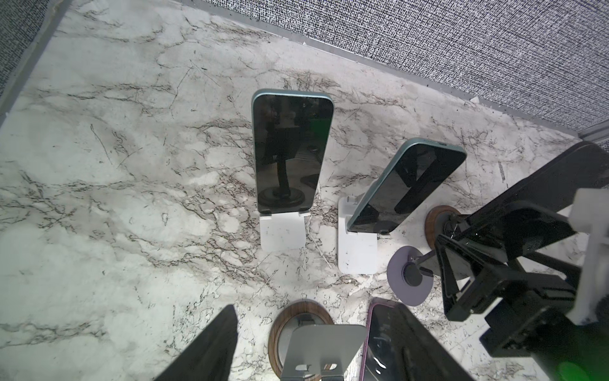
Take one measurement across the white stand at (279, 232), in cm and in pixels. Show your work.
Physical span ≈ 6.6 cm
Endpoints: (260, 234), (306, 230)
Span in pixels = sqrt((306 - 260)^2 + (234 - 230)^2) = 46 px
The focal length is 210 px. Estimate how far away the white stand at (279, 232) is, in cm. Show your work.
Depth = focal length * physical span / span in pixels = 210 * 6.6 / 46 = 30.1 cm
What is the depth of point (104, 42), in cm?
31.7
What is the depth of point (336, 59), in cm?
41.3
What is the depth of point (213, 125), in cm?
32.7
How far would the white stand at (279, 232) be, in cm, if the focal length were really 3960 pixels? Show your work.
Depth = focal length * physical span / span in pixels = 3960 * 6.6 / 46 = 568.2 cm
